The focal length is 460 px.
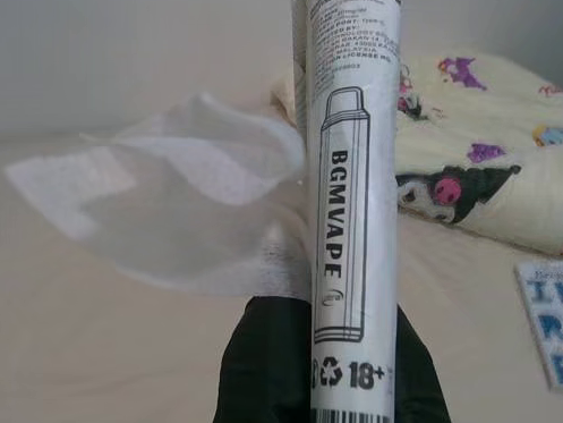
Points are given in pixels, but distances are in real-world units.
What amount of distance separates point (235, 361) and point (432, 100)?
1039 millimetres

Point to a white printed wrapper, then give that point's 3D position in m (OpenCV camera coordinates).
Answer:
[355,167], at (0.012, -0.007, 0.079)

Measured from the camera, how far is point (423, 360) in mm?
71

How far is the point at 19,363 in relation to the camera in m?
0.513

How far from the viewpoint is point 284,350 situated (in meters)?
0.073

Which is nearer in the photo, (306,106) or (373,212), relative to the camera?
(373,212)

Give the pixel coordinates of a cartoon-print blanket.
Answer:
[510,154]

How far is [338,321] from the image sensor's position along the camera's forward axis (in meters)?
0.068

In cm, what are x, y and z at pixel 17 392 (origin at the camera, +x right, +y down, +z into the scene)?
(-28.2, 19.4, 48.7)

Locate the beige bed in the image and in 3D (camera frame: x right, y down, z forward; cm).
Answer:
(34, 337), at (-29.3, 14.9, 53.9)

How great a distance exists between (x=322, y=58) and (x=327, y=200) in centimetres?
3.5

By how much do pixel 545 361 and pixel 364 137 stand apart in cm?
58.0

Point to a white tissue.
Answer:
(182, 202)

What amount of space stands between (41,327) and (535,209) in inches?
26.67

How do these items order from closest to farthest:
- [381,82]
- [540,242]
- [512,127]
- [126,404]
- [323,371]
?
[323,371] → [381,82] → [126,404] → [540,242] → [512,127]

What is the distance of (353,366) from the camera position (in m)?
0.065

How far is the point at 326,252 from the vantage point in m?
0.074

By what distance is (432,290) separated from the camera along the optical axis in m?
0.629

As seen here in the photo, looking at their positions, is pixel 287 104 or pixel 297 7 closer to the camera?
pixel 297 7

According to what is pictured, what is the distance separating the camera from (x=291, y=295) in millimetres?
82

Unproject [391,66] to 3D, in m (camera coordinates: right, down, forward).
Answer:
(0.021, -0.028, 0.091)
